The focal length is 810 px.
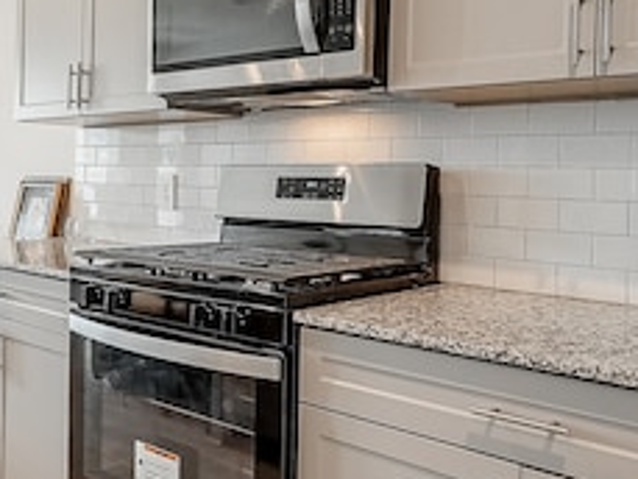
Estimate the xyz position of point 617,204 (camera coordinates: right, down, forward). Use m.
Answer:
(0.67, -0.09, 1.93)

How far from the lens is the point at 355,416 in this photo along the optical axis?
1700mm

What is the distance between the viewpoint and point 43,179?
345cm

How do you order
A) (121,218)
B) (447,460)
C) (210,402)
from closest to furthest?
(447,460) → (210,402) → (121,218)

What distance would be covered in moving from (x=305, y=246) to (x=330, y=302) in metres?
0.58

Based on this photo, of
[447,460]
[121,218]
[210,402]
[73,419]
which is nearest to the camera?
[447,460]

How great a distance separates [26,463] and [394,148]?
1472 millimetres

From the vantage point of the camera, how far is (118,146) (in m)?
3.12

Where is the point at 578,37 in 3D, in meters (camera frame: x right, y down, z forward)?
(0.51, -0.41, 1.62)

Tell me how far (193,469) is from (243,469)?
0.54ft

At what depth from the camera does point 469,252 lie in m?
2.18

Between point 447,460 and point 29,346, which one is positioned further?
point 29,346

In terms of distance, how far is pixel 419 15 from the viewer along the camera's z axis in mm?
1860

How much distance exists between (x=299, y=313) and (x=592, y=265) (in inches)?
27.8

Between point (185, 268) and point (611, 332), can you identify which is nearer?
point (611, 332)

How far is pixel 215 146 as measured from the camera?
2778 mm

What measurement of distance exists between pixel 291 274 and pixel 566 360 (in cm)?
64

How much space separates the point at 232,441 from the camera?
6.20ft

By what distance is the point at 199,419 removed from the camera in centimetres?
195

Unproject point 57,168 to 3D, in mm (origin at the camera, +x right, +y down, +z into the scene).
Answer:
(-1154, -314, 3439)

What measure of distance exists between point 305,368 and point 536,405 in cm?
50

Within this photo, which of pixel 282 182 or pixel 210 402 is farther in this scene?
pixel 282 182

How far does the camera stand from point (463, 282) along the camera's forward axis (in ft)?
7.18
